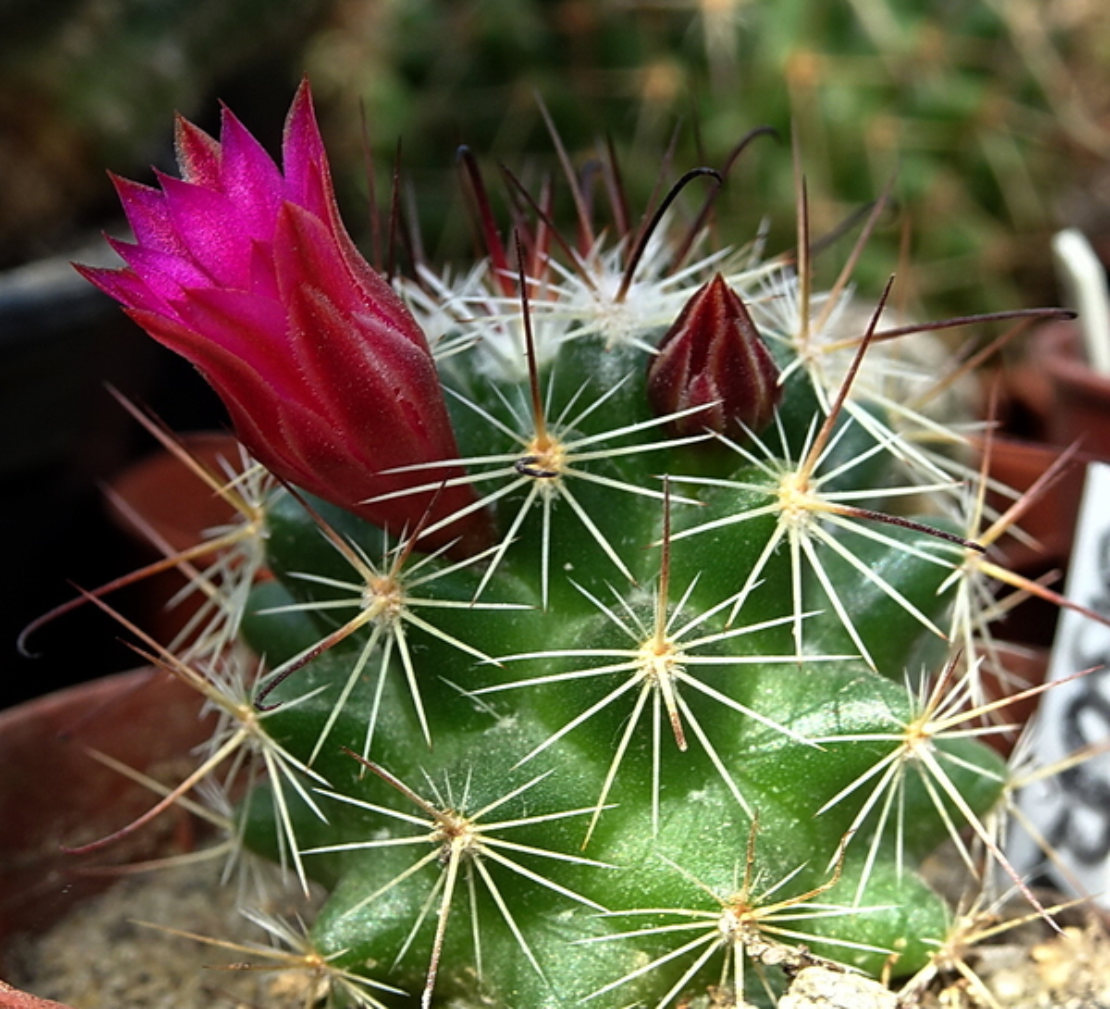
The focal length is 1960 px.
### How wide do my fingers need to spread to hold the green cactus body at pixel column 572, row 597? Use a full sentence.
The width of the green cactus body at pixel column 572, row 597 is 4.9 centimetres.

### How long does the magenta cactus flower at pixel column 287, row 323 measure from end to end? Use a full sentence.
The estimated length of the magenta cactus flower at pixel column 287, row 323 is 2.7 centimetres.

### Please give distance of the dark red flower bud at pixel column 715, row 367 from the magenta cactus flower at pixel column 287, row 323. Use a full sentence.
In the real scene, the dark red flower bud at pixel column 715, row 367 and the magenta cactus flower at pixel column 287, row 323 are separated by 2.5 centimetres, point to point.

